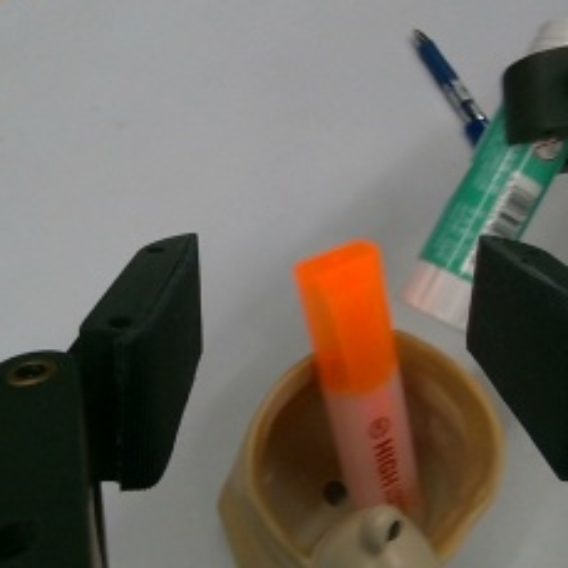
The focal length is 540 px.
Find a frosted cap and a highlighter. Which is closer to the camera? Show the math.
Frosted cap: pixel (564, 31), depth ≈ 16.3 cm
Highlighter: pixel (338, 276), depth ≈ 14.2 cm
Compare the depths: 14.2 < 16.3
Answer: highlighter
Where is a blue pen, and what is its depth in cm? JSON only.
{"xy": [472, 117], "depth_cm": 33.0}
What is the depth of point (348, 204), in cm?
29.4
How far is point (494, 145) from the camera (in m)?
0.163
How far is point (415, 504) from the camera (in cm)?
17.7
